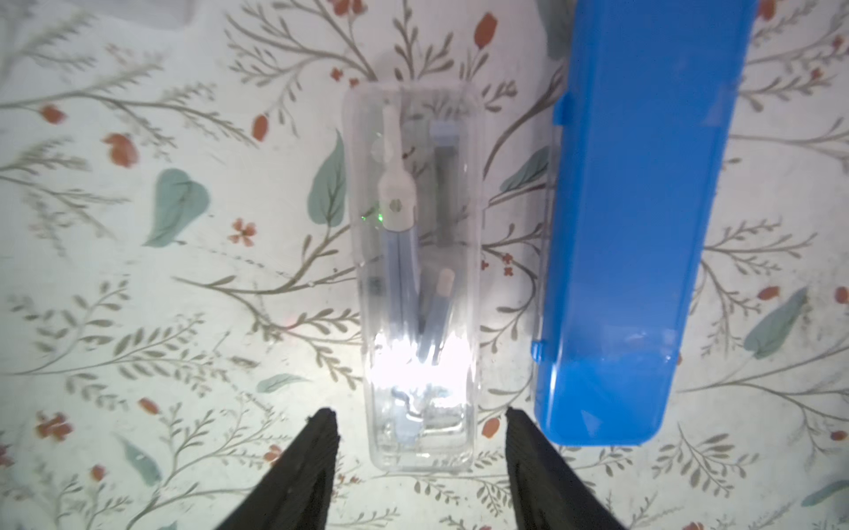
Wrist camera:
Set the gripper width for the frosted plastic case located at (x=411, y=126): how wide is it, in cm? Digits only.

5.0

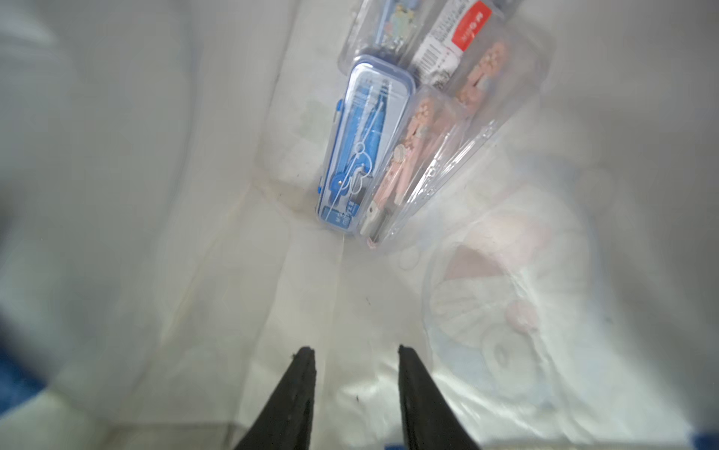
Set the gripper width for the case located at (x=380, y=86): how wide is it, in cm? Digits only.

4.5

